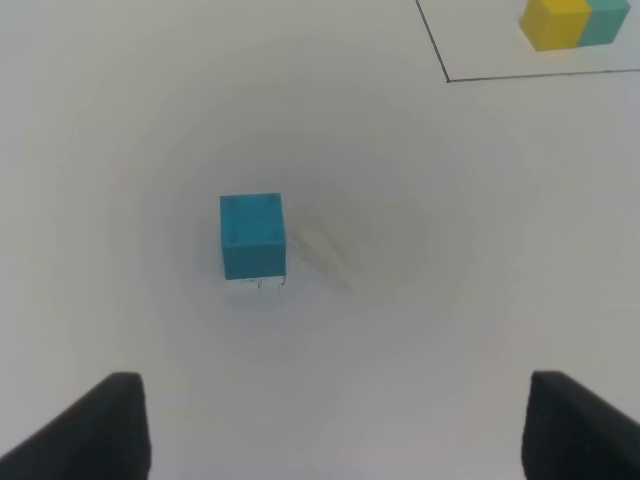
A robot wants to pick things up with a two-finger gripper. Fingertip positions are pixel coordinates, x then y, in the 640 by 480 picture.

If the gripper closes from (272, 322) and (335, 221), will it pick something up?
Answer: No

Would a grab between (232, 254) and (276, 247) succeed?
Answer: No

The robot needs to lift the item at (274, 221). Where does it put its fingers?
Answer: [[206, 250], [300, 242]]

